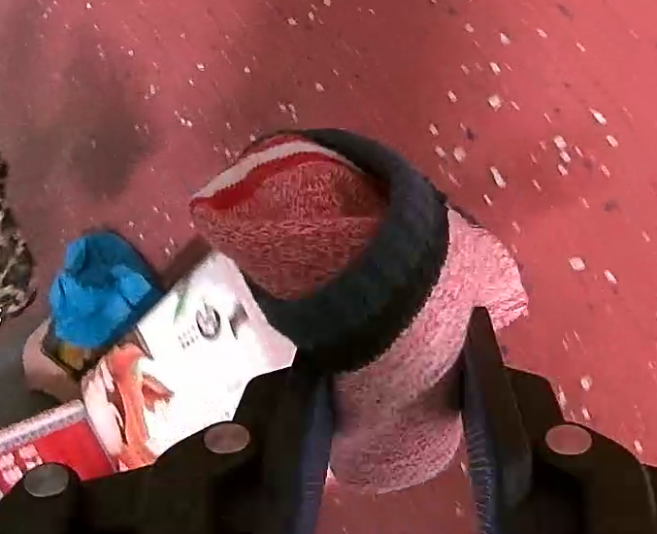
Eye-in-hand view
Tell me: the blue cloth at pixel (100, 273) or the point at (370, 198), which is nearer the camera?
The point at (370, 198)
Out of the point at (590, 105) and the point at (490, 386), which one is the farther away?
The point at (590, 105)
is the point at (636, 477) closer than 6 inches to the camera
Yes
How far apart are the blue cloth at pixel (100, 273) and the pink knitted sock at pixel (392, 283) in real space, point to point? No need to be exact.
11 inches
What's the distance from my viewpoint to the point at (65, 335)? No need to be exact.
13 inches
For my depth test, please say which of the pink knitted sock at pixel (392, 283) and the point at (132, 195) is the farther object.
The point at (132, 195)
